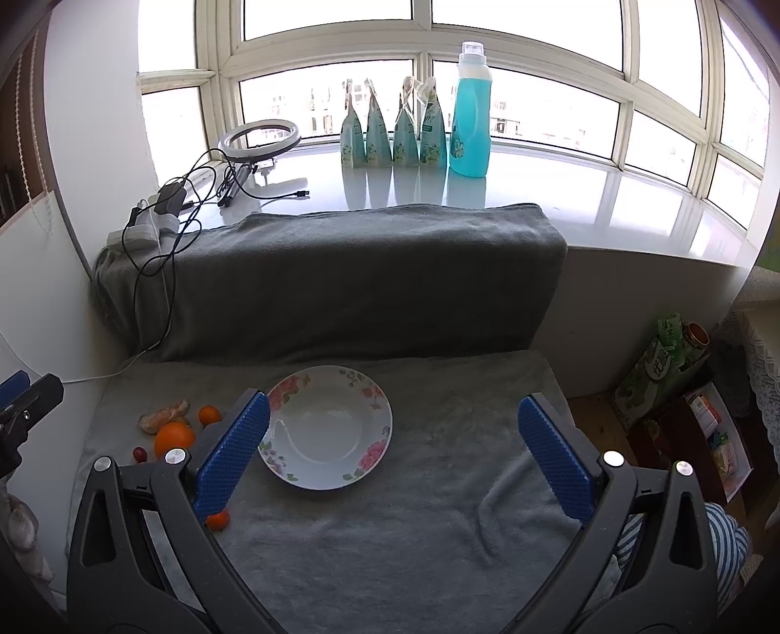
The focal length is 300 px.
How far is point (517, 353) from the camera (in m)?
0.459
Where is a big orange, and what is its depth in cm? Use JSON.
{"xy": [174, 434], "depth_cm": 29.5}
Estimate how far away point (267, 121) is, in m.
0.760
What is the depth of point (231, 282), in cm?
38.1
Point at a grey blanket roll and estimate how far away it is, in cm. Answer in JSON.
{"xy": [410, 280], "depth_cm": 39.2}
